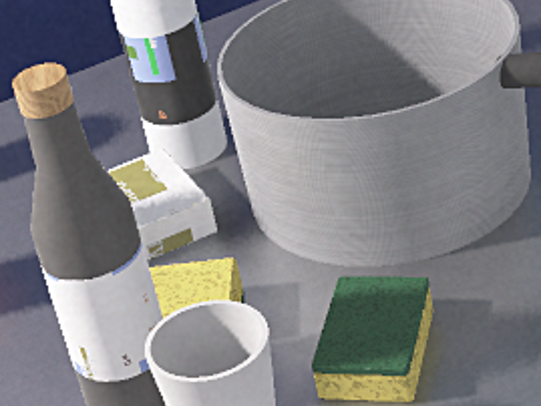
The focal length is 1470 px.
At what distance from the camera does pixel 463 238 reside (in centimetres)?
98.3

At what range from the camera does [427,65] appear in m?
1.11

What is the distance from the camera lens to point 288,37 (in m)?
1.09

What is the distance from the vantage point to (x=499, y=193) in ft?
3.24

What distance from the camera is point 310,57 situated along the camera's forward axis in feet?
3.62

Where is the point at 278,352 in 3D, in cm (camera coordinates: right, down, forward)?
(0.5, 9.3, 92.8)

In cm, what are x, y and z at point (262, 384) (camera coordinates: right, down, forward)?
(-0.5, 9.6, 78.8)

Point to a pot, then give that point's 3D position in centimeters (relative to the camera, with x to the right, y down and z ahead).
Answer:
(429,149), at (9.8, -3.3, 93.7)

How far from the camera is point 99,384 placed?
87.2 centimetres

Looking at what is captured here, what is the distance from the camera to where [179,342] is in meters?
0.82

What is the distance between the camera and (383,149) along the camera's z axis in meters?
0.93
